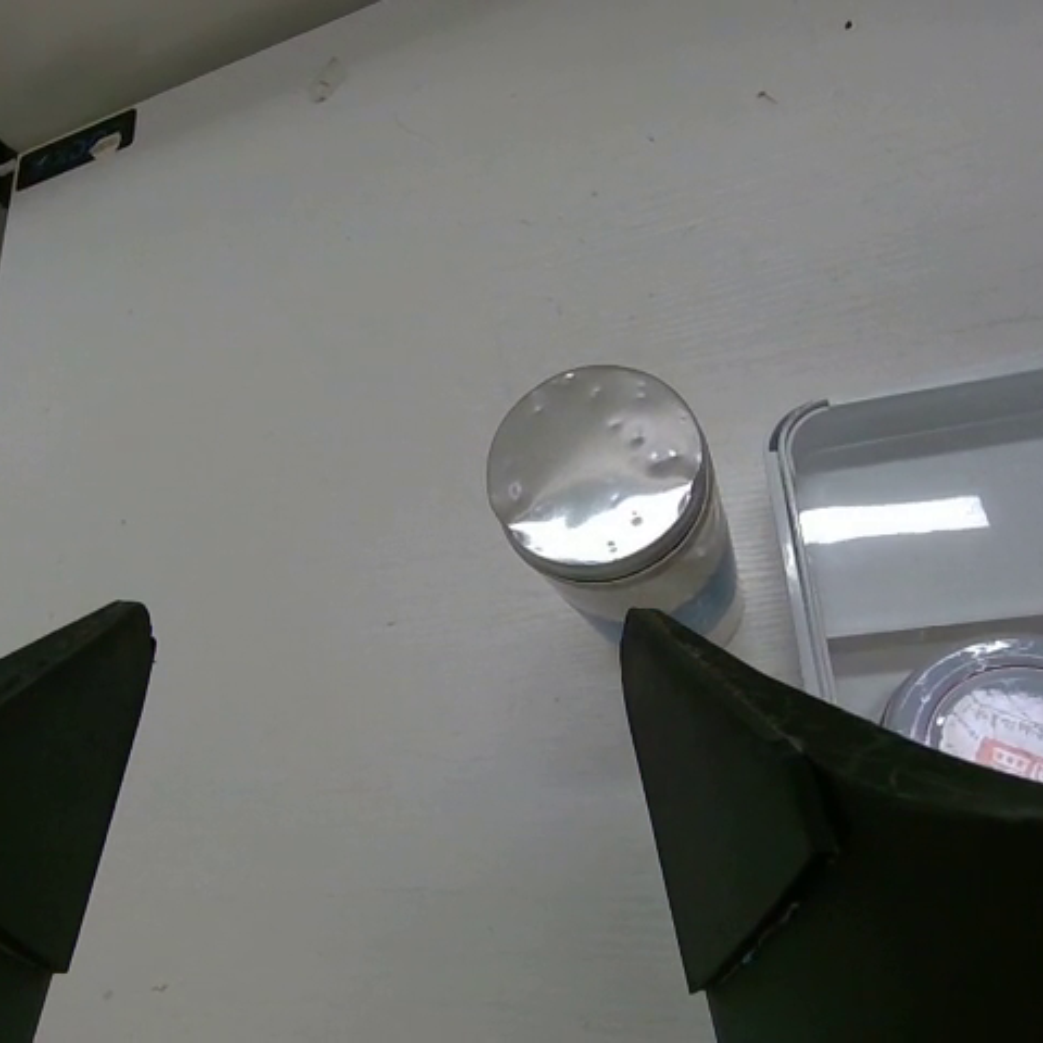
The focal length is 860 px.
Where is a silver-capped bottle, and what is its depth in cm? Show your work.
Pixel: (598, 466)
Opposite edges: (510, 539), (715, 489)
Span in pixels = √((715 - 510)² + (539 - 489)²) = 211 px
Real span ≈ 5.3 cm
Depth = focal length × real span / span in pixels = 860 × 5.3 / 211 = 21.6 cm
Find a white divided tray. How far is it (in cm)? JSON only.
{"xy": [952, 516], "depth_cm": 31.1}
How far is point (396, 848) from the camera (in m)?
0.363
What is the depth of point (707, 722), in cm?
10.5
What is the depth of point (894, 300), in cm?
35.0
